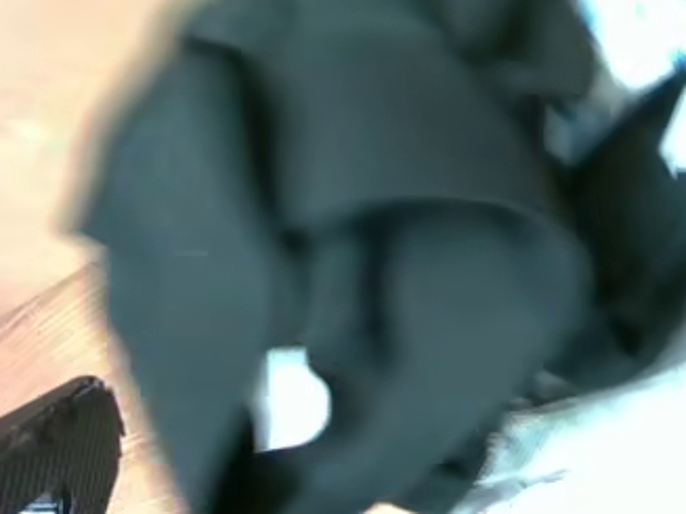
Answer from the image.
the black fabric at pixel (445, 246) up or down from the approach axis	Down.
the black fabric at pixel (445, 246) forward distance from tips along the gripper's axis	10.4 cm.
